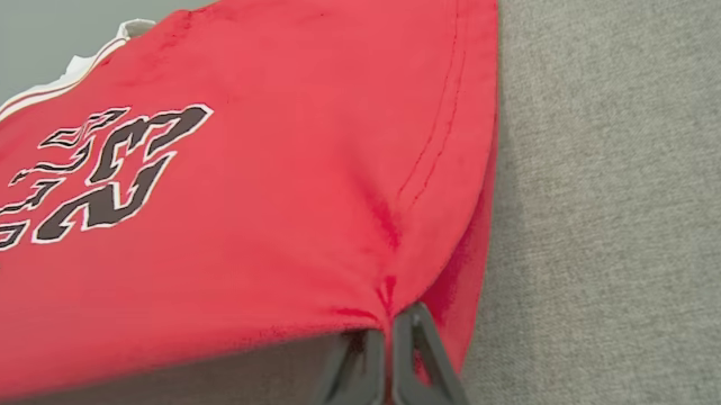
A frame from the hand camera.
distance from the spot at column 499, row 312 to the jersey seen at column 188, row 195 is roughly 0.132m
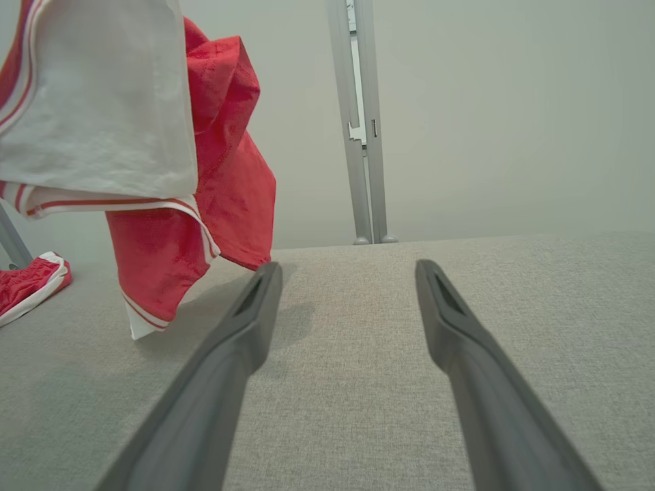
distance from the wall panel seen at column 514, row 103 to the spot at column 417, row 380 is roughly 0.606m
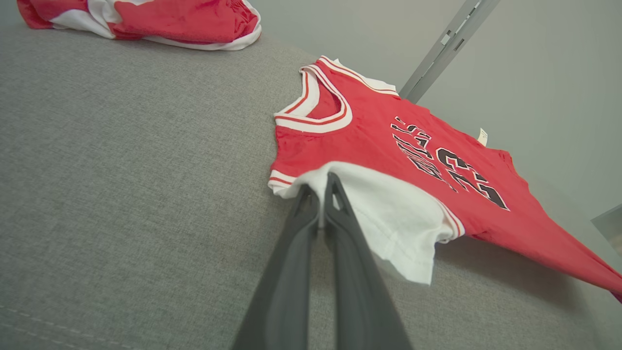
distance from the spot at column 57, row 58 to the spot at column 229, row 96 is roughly 0.149m
